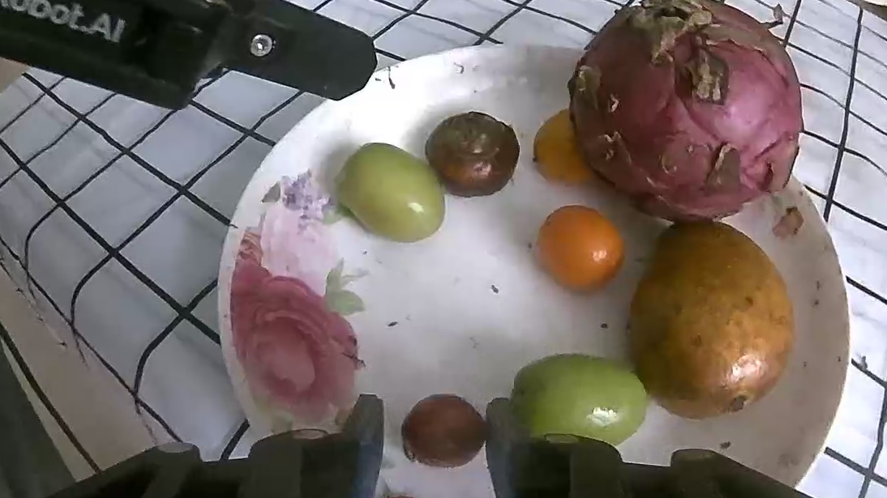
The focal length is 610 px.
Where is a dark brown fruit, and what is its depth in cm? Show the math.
Location: (472, 149)
Edge pixels: (426, 154), (519, 154)
Apparent size = 519 − 426 = 93 px
Real size ≈ 3.4 cm
Depth = focal length × real size / apparent size = 610 × 3.4 / 93 = 22.3 cm
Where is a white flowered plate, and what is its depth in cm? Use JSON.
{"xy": [332, 314], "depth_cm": 19.6}
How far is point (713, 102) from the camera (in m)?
0.15
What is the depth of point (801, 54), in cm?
29.5
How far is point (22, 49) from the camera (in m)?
0.07
